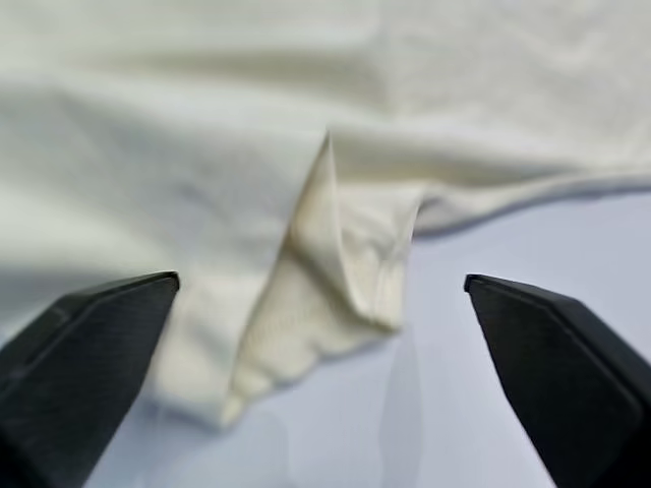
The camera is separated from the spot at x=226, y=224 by 0.105 meters.
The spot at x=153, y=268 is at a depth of 0.100 meters.
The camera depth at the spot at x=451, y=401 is 0.142 meters.
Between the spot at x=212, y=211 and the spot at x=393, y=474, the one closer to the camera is the spot at x=212, y=211.
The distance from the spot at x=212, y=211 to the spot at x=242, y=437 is 0.082 meters.
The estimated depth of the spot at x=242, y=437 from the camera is 0.114 meters.
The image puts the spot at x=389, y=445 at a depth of 0.132 meters.
